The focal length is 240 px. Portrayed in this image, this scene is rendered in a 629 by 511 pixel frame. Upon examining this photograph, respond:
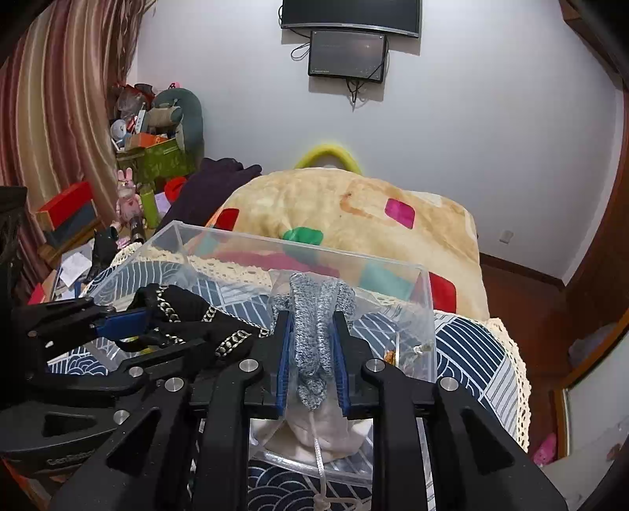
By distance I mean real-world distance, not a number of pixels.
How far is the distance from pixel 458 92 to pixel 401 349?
54.81 inches

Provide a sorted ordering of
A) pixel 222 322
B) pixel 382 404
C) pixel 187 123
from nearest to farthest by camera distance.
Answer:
pixel 382 404 → pixel 222 322 → pixel 187 123

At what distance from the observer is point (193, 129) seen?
4.230ft

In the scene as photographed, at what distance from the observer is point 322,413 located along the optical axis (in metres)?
0.109

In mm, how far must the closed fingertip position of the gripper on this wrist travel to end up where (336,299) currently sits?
22

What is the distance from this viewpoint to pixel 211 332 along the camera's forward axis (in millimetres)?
127

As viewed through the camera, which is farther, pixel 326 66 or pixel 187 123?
pixel 187 123

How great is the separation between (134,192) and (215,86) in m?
0.928

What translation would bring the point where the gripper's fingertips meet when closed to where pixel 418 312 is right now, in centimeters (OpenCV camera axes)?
(8.0, 0.1, 3.3)

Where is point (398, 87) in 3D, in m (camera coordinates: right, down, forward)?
(0.478, -0.909, 0.966)

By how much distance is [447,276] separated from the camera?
18.17 inches

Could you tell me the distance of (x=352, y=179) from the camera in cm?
66.4

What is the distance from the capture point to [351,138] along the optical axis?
1.235 meters

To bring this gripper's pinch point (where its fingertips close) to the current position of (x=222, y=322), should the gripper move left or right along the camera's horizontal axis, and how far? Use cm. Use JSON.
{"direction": "left", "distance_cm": 5.4}

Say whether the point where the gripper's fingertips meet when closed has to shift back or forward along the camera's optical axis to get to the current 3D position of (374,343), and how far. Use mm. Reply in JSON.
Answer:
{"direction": "forward", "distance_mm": 76}

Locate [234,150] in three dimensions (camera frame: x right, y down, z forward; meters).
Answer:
(-0.485, -0.741, 1.460)

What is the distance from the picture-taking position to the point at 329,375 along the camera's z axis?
11.0 cm

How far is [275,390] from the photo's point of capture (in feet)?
0.228

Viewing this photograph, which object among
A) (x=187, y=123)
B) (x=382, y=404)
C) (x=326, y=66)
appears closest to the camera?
(x=382, y=404)

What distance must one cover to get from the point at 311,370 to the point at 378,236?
441 mm

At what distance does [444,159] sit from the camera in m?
1.126

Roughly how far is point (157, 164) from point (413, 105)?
4.938 ft

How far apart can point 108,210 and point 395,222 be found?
1783 mm

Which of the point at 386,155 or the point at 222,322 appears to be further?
the point at 386,155

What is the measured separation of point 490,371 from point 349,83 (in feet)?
4.461

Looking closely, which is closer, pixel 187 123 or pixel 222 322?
pixel 222 322

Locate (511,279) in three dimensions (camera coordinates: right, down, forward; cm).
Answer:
(147.0, 13.1, 128.9)
